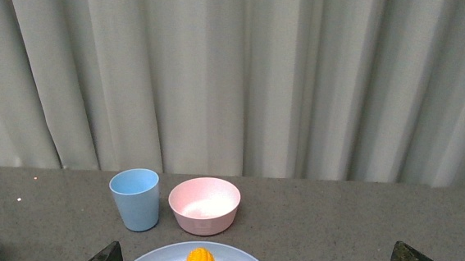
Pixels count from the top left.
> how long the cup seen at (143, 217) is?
It comes to about 105 millimeters.
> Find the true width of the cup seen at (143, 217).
The cup seen at (143, 217): about 69 millimeters.
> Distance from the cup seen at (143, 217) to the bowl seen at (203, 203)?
Around 121 millimeters.
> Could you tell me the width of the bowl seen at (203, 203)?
114 millimeters or so.
